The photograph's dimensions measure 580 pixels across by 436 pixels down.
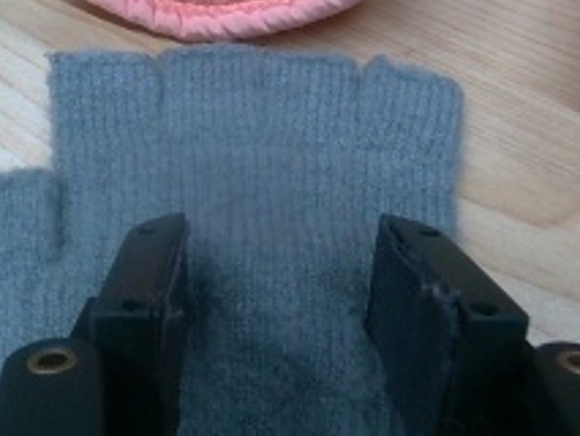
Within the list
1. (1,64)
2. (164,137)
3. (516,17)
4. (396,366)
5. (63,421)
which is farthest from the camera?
(516,17)

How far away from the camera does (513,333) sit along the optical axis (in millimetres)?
71

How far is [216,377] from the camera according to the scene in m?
0.09

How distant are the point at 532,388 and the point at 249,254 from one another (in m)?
0.05

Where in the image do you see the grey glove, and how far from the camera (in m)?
[260,159], 0.110 m

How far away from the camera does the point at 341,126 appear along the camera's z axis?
0.12 meters

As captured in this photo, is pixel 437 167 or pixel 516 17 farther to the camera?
pixel 516 17

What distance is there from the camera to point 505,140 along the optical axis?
0.475 feet

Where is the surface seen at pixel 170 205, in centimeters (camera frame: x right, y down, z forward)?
(-2.1, -0.2, 10.3)

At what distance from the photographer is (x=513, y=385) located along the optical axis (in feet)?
0.23

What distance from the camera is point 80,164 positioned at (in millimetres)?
112

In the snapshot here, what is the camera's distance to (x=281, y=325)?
9.5 cm

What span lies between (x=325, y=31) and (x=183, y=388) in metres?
0.10

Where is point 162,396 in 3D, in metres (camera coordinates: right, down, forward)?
(-0.015, 0.021, 0.069)

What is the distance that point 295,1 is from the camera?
139 millimetres

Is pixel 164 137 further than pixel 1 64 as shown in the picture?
No

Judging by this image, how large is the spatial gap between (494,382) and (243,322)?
0.126 ft

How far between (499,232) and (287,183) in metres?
0.05
